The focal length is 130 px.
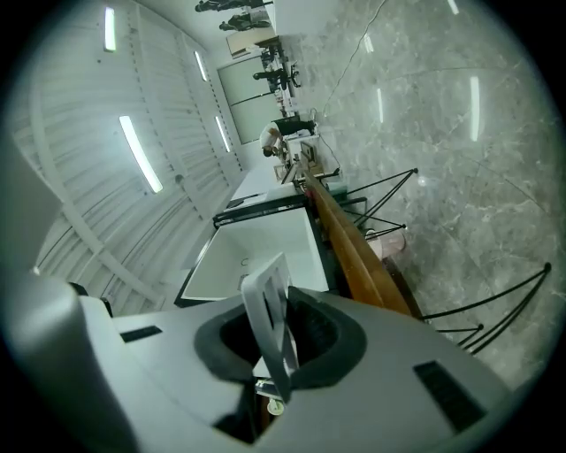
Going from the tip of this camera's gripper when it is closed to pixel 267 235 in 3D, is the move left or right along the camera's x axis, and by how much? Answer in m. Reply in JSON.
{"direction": "left", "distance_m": 0.069}

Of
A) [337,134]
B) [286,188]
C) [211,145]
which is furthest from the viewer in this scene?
[211,145]

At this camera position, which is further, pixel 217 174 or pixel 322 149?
pixel 217 174

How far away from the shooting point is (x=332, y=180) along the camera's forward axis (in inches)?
95.72

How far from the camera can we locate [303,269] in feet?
1.869

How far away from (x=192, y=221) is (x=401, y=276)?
3.405 metres

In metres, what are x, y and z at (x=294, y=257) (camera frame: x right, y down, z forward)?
(0.054, 0.157, 0.641)

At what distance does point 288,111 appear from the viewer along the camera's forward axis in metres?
3.993

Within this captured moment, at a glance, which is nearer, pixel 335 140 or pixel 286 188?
pixel 286 188

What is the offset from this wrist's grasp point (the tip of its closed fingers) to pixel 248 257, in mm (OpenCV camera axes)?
(-179, 118, 604)

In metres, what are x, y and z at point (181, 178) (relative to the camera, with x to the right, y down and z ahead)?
(-1.683, -0.792, 1.856)

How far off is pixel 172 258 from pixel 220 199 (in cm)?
210.5

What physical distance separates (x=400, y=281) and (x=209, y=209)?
3.504 meters

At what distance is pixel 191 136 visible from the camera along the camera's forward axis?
2608 millimetres

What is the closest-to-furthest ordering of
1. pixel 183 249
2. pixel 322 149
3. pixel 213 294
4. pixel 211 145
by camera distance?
1. pixel 213 294
2. pixel 183 249
3. pixel 322 149
4. pixel 211 145

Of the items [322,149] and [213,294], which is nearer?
[213,294]

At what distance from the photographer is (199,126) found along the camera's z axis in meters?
2.909

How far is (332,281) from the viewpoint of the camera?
10.89 inches

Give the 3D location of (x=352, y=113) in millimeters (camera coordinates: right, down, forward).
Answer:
(759, -1225, 1114)

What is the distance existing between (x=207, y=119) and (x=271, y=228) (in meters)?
4.736

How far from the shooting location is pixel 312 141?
3.310 metres

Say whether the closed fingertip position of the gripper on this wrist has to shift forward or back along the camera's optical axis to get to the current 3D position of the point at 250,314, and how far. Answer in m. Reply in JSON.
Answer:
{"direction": "back", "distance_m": 0.049}

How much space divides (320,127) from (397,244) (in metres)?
2.584

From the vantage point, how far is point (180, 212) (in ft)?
7.274

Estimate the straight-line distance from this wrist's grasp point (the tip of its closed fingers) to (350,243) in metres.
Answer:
0.179

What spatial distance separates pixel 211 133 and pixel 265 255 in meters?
4.657

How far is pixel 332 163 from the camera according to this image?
229.1 centimetres
